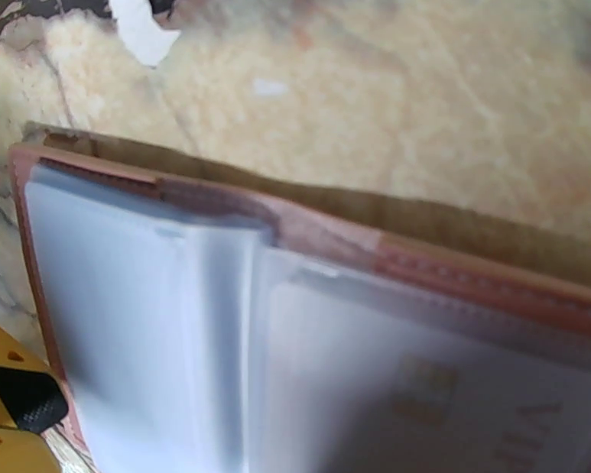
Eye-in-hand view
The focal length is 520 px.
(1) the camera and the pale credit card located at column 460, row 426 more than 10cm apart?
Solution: no
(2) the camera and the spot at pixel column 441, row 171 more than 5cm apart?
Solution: yes
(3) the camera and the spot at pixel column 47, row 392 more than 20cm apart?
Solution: no
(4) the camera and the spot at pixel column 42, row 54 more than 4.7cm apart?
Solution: yes
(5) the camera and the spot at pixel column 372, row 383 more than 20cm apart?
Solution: no
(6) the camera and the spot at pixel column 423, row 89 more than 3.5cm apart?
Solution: yes
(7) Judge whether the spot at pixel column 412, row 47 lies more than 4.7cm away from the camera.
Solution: yes
